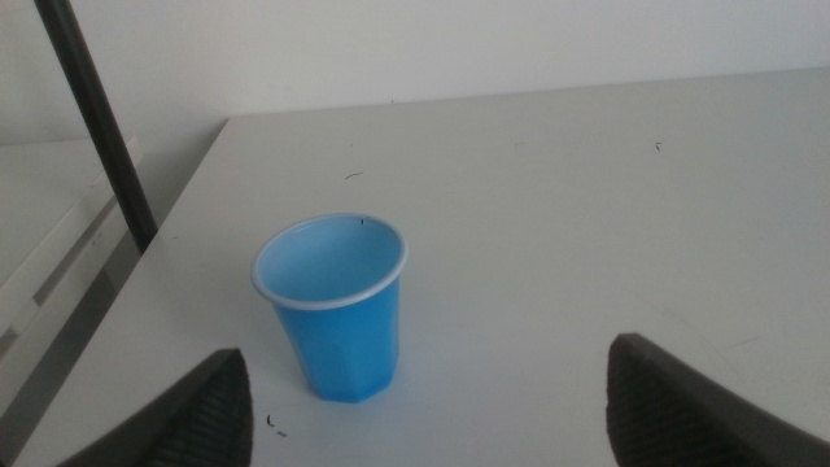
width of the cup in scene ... 6.2 centimeters
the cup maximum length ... 9.4 centimeters
